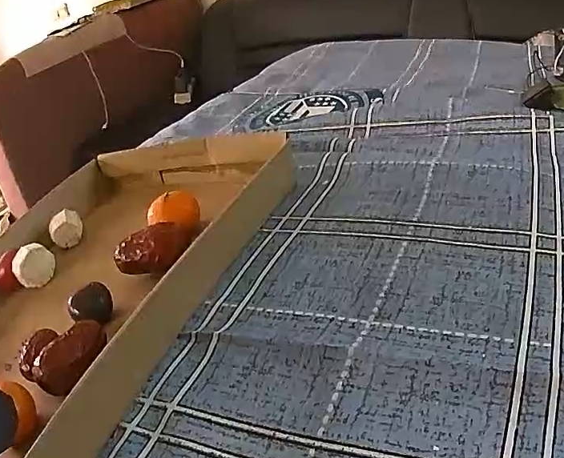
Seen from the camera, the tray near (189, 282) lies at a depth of 25.2 cm.
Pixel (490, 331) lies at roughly 20.0 cm from the camera.
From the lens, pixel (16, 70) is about 135.6 cm away.
